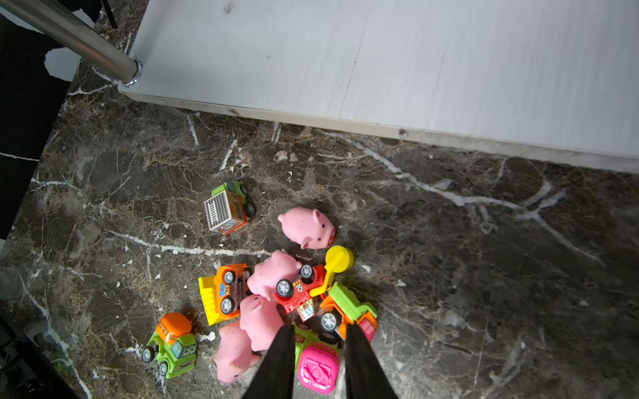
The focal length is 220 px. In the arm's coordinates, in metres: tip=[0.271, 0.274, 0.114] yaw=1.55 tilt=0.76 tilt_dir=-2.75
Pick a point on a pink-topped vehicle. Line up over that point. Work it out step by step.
Pink-topped vehicle: pixel (317, 368)
Where the gripper would land: (355, 301)
Error right in the picture ≈ -0.025 m
Error up in the picture ≈ -0.042 m
Picture right, in the arm's axes = (cos(yaw), sin(yaw)) = (cos(1.55), sin(1.55)) = (0.021, 1.000)
Picture up, in the arm's axes = (-sin(yaw), cos(yaw)) = (-1.000, 0.021)
Move = error right × picture right + error up × picture up = -0.025 × (0.021, 1.000) + (-0.042) × (-1.000, 0.021) = (0.041, -0.026) m
New position = tip + move = (0.271, 0.274) + (0.041, -0.026) = (0.312, 0.248) m
Distance to move = √(0.041² + (-0.026)²) = 0.049 m
Already lined up (within 0.02 m)? 0.049 ≥ 0.02, so no
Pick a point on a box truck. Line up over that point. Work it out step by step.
Box truck: pixel (226, 206)
Where the gripper would land: (355, 301)
Error right in the picture ≈ -0.114 m
Error up in the picture ≈ 0.072 m
Picture right, in the arm's axes = (cos(yaw), sin(yaw)) = (cos(1.55), sin(1.55)) = (0.021, 1.000)
Picture up, in the arm's axes = (-sin(yaw), cos(yaw)) = (-1.000, 0.021)
Move = error right × picture right + error up × picture up = -0.114 × (0.021, 1.000) + 0.072 × (-1.000, 0.021) = (-0.074, -0.112) m
New position = tip + move = (0.271, 0.274) + (-0.074, -0.112) = (0.197, 0.162) m
Distance to move = √((-0.074)² + (-0.112)²) = 0.134 m
Already lined up (within 0.02 m)? 0.134 ≥ 0.02, so no
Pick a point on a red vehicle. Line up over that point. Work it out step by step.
Red vehicle: pixel (301, 293)
Where the gripper would land: (355, 301)
Error right in the picture ≈ -0.042 m
Error up in the picture ≈ 0.004 m
Picture right, in the arm's axes = (cos(yaw), sin(yaw)) = (cos(1.55), sin(1.55)) = (0.021, 1.000)
Picture up, in the arm's axes = (-sin(yaw), cos(yaw)) = (-1.000, 0.021)
Move = error right × picture right + error up × picture up = -0.042 × (0.021, 1.000) + 0.004 × (-1.000, 0.021) = (-0.005, -0.042) m
New position = tip + move = (0.271, 0.274) + (-0.005, -0.042) = (0.266, 0.232) m
Distance to move = √((-0.005)² + (-0.042)²) = 0.042 m
Already lined up (within 0.02 m)? 0.042 ≥ 0.02, so no
